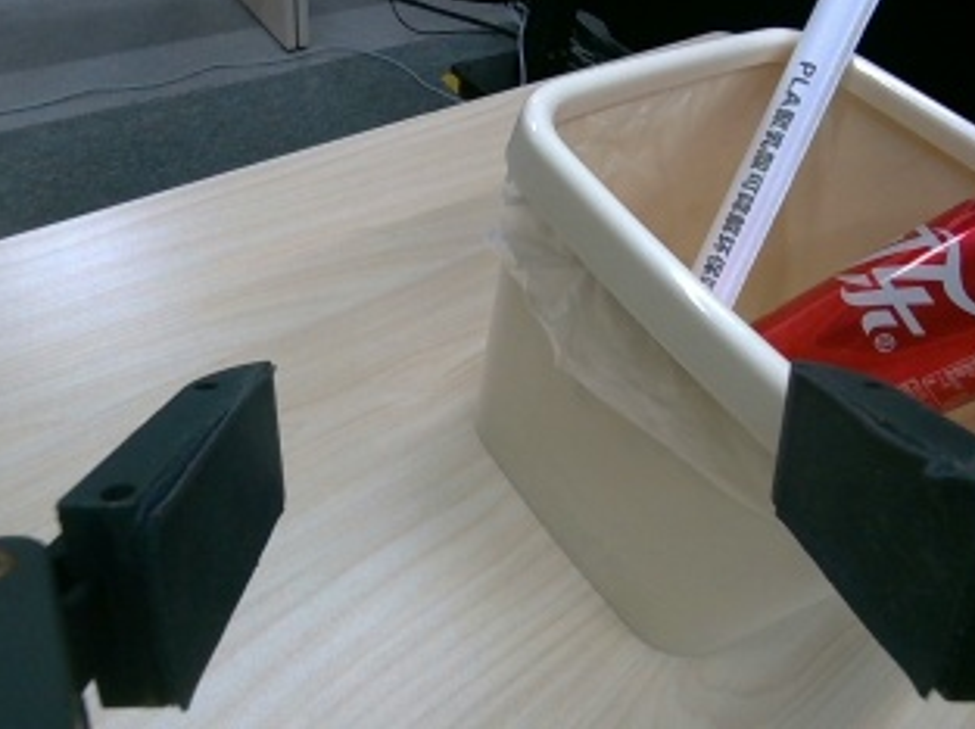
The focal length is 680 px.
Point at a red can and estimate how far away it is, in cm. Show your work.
Location: (964, 309)
Edge pixels: (895, 243), (971, 397)
Size in the image = √((971 - 895)² + (397 - 243)²) = 172 px
Actual size ≈ 5.2 cm
Depth = focal length · actual size / size in the image = 680 · 5.2 / 172 = 20.6 cm
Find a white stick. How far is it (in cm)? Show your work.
Location: (739, 225)
Edge pixels: (760, 122), (807, 144)
Size in the image = √((807 - 760)² + (144 - 122)²) = 52 px
Actual size ≈ 1.8 cm
Depth = focal length · actual size / size in the image = 680 · 1.8 / 52 = 23.5 cm
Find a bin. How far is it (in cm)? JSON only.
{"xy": [627, 422], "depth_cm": 19.6}
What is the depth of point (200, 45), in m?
1.60
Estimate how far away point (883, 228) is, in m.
0.26
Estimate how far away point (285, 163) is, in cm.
39.2
